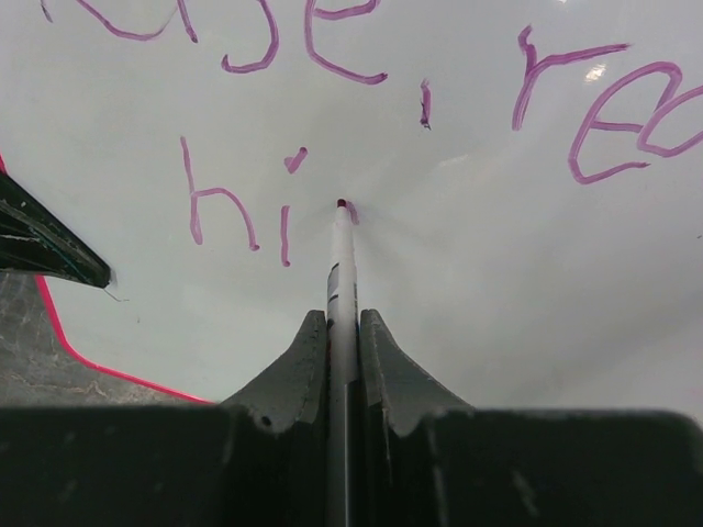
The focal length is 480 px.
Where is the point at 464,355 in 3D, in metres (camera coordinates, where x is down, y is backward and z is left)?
(0.044, -0.225, -0.053)

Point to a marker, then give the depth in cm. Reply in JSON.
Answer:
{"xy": [341, 258], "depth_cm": 16.3}

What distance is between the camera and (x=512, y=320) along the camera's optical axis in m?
0.204

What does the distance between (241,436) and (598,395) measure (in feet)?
0.736

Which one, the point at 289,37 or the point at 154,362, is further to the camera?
the point at 154,362

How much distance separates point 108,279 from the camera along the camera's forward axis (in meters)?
0.248

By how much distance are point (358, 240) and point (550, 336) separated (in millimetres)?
93

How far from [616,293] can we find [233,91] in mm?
163

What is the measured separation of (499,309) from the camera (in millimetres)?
201

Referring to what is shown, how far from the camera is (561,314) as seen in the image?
196 millimetres

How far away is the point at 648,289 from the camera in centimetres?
17.9

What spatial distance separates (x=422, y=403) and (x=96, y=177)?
19.0cm

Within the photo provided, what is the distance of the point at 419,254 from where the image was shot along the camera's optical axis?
0.193 m

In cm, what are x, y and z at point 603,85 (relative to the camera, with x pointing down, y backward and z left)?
(-5.3, -13.9, -7.4)

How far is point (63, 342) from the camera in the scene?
0.303m

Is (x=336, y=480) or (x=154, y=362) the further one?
(x=154, y=362)

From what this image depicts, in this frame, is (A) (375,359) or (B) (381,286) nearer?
(A) (375,359)

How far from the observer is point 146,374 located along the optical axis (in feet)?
1.003
